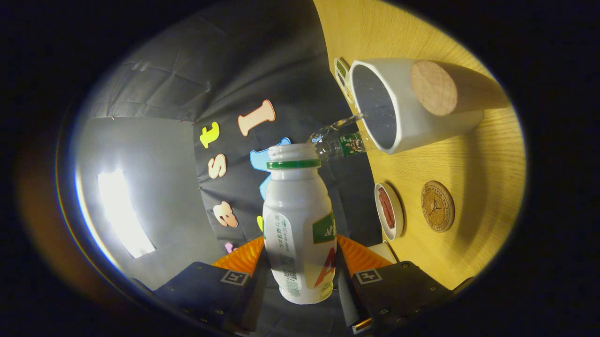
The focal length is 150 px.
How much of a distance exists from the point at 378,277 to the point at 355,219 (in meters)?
0.72

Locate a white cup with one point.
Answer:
(407,116)

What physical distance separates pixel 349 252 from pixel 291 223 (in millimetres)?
53

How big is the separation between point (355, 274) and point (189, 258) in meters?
1.88

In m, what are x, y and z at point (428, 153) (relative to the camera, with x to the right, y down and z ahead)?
(0.164, -0.032, 0.153)

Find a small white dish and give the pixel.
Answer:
(389, 210)

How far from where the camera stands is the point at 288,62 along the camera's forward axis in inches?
27.40

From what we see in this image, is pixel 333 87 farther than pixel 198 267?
Yes

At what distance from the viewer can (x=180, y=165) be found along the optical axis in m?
1.12

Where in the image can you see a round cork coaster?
(437,207)

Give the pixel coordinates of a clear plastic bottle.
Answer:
(337, 140)

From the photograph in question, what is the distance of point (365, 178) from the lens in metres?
0.70

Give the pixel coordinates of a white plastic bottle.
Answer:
(300, 224)

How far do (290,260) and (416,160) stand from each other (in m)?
0.23

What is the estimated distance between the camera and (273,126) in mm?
824

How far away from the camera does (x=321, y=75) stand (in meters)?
0.69

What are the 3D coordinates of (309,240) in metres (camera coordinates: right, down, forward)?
(0.003, 0.049, 0.090)

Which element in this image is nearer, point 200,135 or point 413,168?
point 413,168

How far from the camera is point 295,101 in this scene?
30.07 inches

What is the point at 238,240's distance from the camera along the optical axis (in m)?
0.97

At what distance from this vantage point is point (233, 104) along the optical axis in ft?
2.83

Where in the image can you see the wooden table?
(487, 154)
